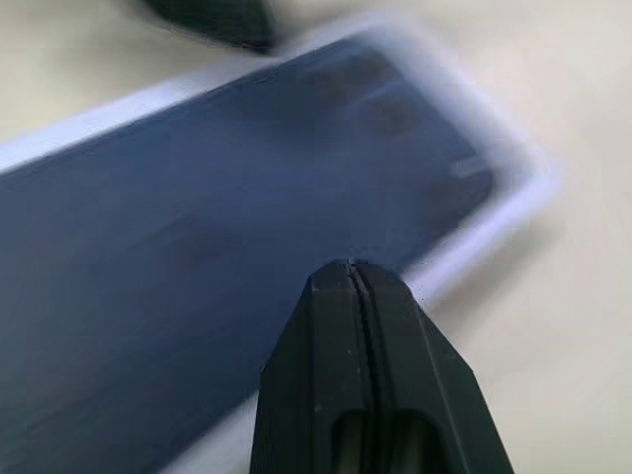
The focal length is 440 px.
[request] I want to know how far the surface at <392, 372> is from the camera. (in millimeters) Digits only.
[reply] 62
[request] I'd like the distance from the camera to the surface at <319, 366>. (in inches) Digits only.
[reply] 2.4
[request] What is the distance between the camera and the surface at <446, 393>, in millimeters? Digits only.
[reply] 62
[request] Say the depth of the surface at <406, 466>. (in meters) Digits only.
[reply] 0.060
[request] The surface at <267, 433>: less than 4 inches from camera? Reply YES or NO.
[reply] YES
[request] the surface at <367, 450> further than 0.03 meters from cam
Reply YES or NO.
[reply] YES
